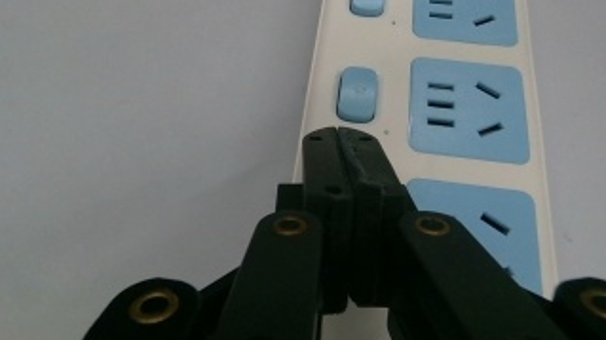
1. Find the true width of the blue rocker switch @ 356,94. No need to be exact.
1 centimetre
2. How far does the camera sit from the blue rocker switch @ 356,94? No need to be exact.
12 centimetres
